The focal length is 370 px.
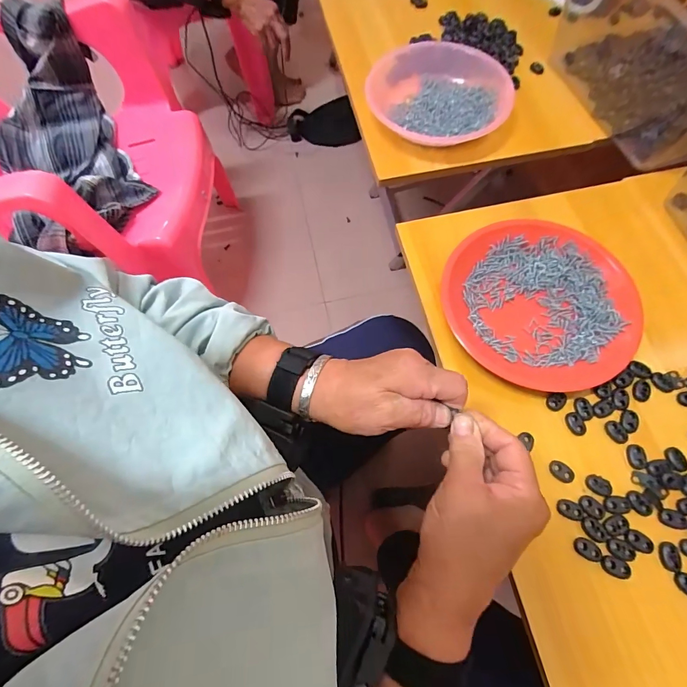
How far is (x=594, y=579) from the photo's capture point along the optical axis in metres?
0.308

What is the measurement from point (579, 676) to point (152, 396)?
37.7 cm

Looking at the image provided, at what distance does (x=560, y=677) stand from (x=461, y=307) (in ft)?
1.054

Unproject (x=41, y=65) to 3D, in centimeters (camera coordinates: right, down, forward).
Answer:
(-57.2, -52.7, 69.8)

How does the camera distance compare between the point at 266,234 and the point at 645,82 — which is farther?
the point at 266,234

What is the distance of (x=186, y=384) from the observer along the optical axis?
200 mm

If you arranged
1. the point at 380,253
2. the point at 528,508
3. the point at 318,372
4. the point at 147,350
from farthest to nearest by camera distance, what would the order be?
1. the point at 380,253
2. the point at 318,372
3. the point at 528,508
4. the point at 147,350

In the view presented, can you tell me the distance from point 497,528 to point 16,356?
0.267m

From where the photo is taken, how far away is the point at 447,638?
0.216 meters

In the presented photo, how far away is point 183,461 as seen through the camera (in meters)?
0.184

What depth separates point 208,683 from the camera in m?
0.142

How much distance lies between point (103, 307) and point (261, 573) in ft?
0.516

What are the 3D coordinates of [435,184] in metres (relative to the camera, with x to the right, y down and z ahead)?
(0.267, -0.462, 1.071)

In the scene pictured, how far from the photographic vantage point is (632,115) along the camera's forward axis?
0.503m

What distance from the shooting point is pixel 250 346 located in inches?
11.87

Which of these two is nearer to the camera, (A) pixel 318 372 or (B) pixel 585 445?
(A) pixel 318 372

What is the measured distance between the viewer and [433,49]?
1.762ft

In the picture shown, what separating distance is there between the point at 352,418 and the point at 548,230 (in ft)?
1.058

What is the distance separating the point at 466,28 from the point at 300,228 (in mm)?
629

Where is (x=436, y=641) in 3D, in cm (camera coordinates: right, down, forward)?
(5.4, 17.4, 21.5)

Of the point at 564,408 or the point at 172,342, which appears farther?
the point at 564,408

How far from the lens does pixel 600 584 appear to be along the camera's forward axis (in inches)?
12.09

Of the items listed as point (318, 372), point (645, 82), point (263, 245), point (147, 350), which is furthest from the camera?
point (263, 245)
